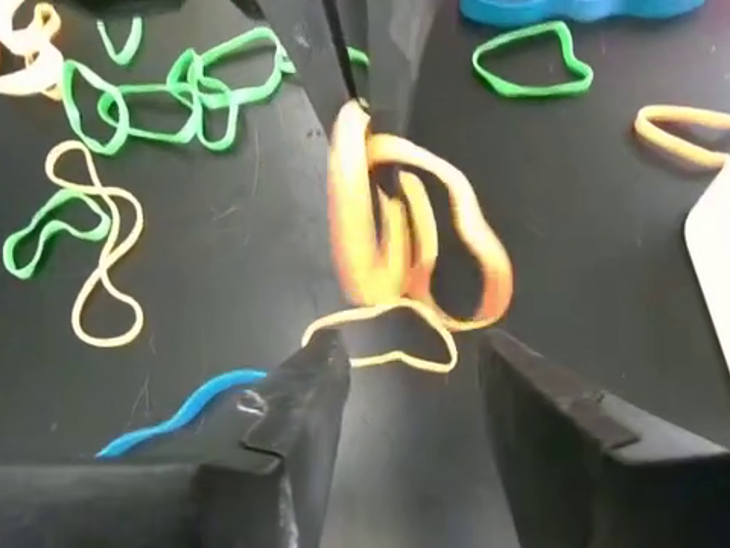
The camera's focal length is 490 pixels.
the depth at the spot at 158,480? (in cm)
About 3cm.
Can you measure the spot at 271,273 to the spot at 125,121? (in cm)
About 14cm.
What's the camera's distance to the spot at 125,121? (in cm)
About 30cm.
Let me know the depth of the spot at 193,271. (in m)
About 0.27m.
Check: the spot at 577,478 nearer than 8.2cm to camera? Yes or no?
Yes.
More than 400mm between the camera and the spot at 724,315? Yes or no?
No.
